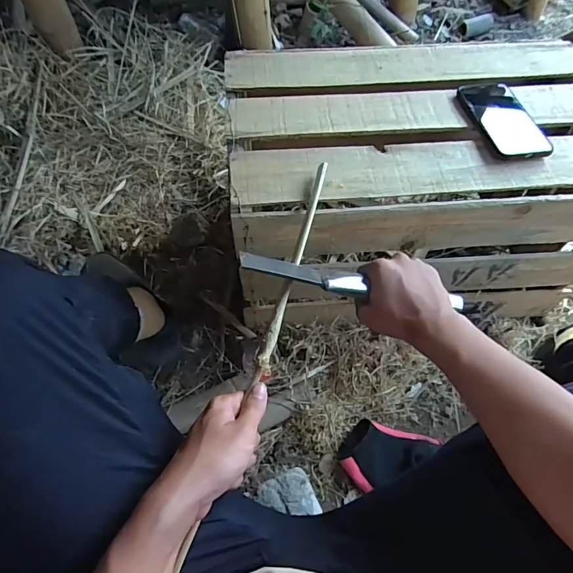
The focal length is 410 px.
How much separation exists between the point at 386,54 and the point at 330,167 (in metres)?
0.297

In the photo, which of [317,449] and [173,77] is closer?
[317,449]

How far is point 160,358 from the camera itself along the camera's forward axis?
2.567 ft

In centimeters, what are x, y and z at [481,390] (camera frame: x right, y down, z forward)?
(17.0, 9.0, 35.6)

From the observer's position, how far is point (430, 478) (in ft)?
1.365

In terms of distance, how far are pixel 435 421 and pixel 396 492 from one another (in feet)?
1.074

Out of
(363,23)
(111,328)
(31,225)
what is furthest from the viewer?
(363,23)

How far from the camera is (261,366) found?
412 mm

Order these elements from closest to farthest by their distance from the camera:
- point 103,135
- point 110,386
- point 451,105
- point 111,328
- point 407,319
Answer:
point 110,386 < point 407,319 < point 111,328 < point 451,105 < point 103,135

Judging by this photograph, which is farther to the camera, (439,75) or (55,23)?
(55,23)

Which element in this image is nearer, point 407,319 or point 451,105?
point 407,319

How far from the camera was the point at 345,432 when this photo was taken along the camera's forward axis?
68.8 centimetres

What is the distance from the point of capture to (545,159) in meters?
0.559

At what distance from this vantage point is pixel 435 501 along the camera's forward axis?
1.346 feet

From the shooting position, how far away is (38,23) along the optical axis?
1044mm

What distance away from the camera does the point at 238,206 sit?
0.513 metres

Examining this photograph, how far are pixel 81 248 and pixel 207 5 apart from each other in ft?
3.511

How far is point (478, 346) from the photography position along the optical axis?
1.225 feet

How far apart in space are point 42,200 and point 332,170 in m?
0.703

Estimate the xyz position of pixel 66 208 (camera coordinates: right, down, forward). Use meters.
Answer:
(-0.480, -0.170, 0.894)

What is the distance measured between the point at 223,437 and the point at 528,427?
9.61 inches

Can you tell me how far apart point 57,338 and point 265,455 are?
1.482 ft

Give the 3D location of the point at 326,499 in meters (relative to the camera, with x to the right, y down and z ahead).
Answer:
(0.063, 0.336, 0.647)
